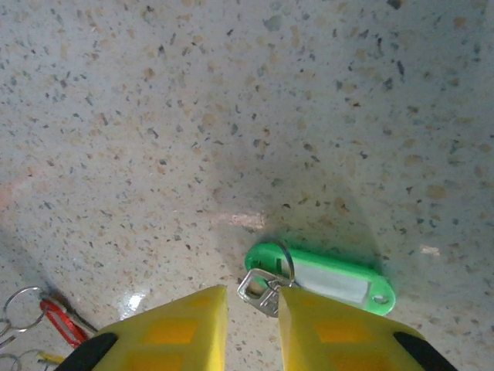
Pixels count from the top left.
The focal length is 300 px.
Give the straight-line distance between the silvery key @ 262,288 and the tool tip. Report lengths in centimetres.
1.9 cm

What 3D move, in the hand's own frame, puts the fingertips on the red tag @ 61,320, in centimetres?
left: 12.0 cm, down: 8.6 cm, forward: 6.4 cm

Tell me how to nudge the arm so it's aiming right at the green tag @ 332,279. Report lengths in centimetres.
right: 2.5 cm, up: 0.4 cm

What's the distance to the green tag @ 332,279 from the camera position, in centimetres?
9.6 cm

